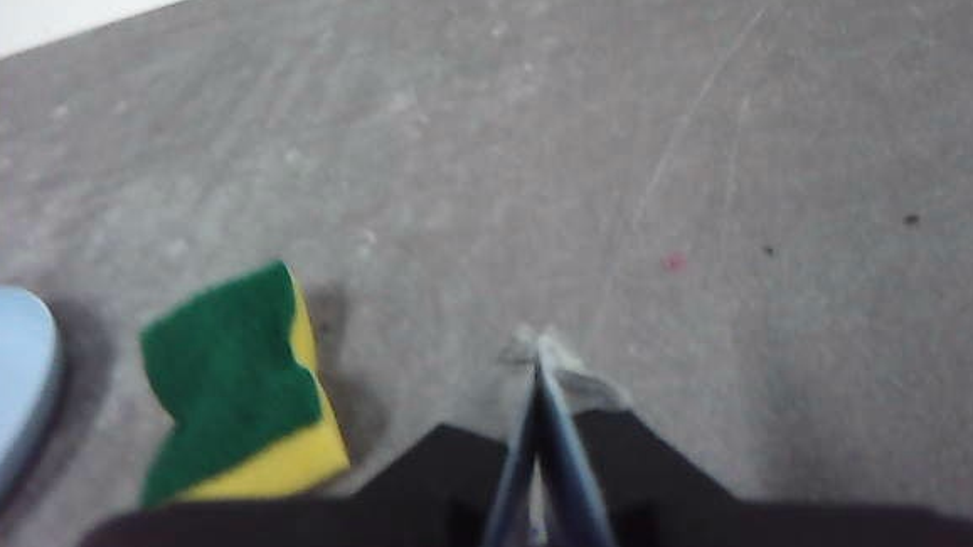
Input: Say whether the cloth at (244, 386) is less than 300 mm from the pincer tips.
Output: yes
Input: The gripper should point straight at the plate at (17, 386). How far must it move in each in-plane direction? Report lengths in mm.
Output: 249 to the left and 140 down
Input: Distance the end effector must still advance to come level with the plate at (17, 386)? Report lengths in mm.
Output: 193
